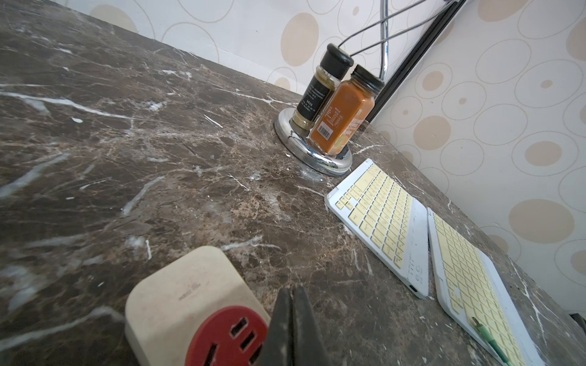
Side to side, the width of the orange spice jar is about 0.051 m.
The distance between the lens and the orange spice jar is 0.256 m.
